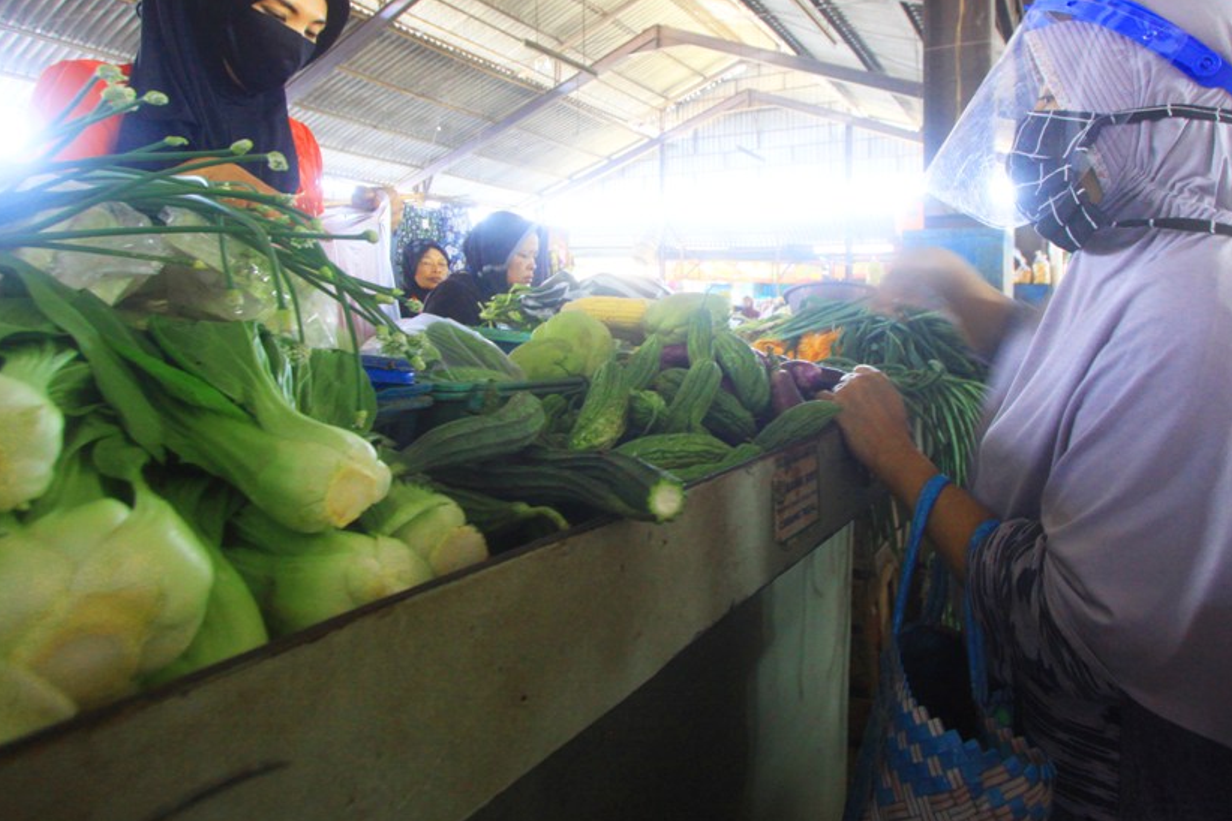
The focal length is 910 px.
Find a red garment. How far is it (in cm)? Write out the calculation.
Position in the image: (107, 131)
Opposite edges: (33, 90), (318, 177)
Apparent size = sqrt((318 - 33)^2 + (177 - 90)^2) = 298 px
Physical size ≈ 44.5 cm
Distance from the camera = focal length * physical size / apparent size = 910 * 44.5 / 298 = 135.9 cm
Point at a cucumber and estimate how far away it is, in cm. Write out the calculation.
Position in the image: (576, 481)
Opposite edges: (441, 469), (681, 492)
Apparent size = sqrt((681 - 441)^2 + (492 - 469)^2) = 241 px
Physical size ≈ 19.8 cm
Distance from the camera = focal length * physical size / apparent size = 910 * 19.8 / 241 = 74.8 cm
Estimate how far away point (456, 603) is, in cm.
59.5
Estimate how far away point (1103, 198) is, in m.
1.09
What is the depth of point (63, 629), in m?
0.49
